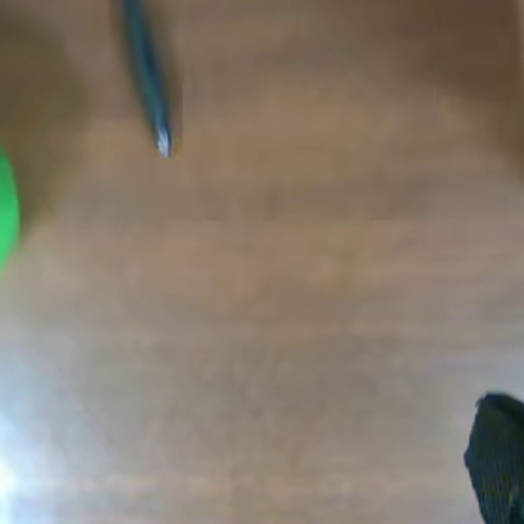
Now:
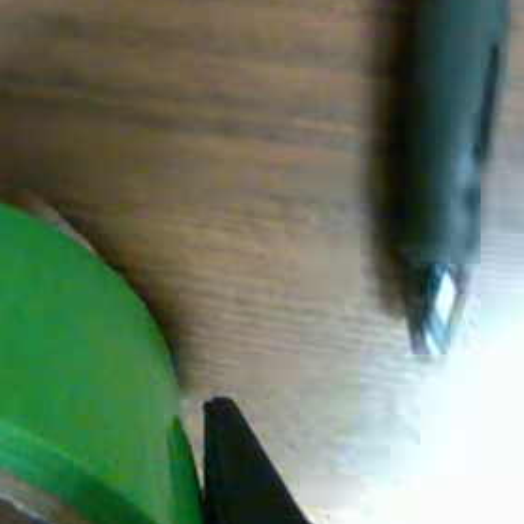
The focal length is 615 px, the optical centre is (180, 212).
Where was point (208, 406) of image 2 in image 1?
on the gripper
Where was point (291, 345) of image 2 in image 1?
[134, 165]
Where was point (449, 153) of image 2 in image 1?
[163, 69]
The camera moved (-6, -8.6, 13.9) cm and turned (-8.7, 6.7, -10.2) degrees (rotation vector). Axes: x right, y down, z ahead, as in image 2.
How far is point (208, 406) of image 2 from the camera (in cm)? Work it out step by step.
Match in image 1: it moves with the camera, so can't triangulate
Depth by eye ≈ 8.9 cm
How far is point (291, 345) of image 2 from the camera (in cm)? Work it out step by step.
Match in image 1: (134, 165)
Lens distortion: small
Corrected for the turn = (134, 165) rotated by (8.7, -6.7, 10.2) degrees = (77, 54)
Shift in y = 54 - 345 = -291 px
Pixels from centre = 54 - 212 = -158 px
Depth = (focal length · move down - pixels from centre · move ahead) / shift = (615 · (-8.6) - (-158) · 13.9) / (-291) = (-5289 - (-2196.2)) / (-291) = -3092.8 / (-291) = 10.6 cm
